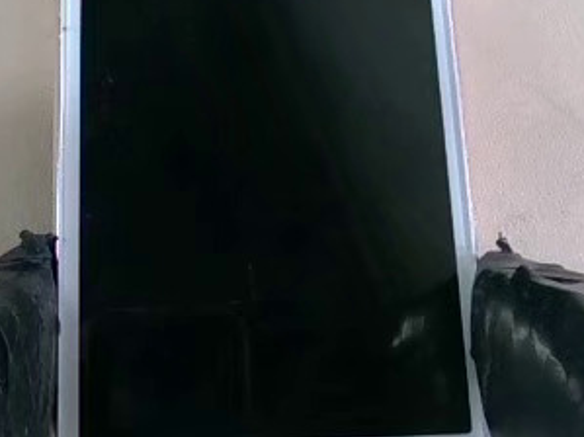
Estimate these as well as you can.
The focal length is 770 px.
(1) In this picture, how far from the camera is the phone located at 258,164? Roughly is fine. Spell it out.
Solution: ten centimetres
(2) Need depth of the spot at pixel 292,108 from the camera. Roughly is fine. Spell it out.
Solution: ten centimetres
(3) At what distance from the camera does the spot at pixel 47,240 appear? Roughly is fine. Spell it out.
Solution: ten centimetres
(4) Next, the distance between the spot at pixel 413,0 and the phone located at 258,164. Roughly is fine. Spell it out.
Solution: three centimetres
